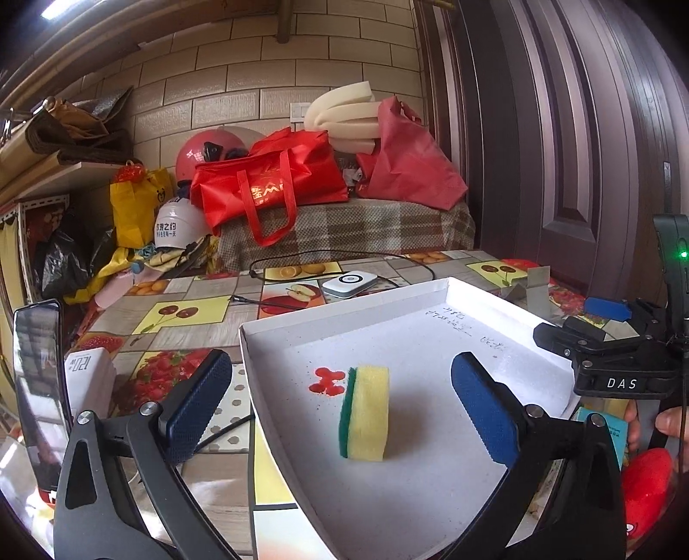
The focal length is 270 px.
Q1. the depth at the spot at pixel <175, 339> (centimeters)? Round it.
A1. 30 centimeters

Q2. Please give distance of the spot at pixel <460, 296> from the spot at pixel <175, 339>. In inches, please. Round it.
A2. 16 inches

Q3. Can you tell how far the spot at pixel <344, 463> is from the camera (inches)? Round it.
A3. 6 inches

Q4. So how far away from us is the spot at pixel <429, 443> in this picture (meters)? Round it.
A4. 0.16 meters

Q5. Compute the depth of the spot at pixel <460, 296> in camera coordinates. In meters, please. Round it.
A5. 0.35 meters

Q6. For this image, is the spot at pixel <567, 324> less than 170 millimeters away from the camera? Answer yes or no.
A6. No

